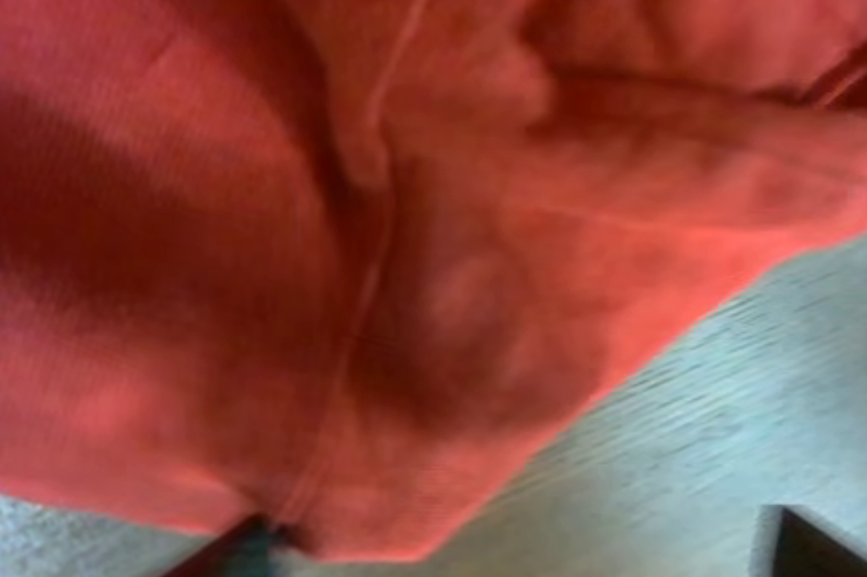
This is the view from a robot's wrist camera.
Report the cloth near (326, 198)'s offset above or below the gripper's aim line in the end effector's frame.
up 4.5 centimetres
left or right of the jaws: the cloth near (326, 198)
left
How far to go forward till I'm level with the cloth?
2.3 centimetres
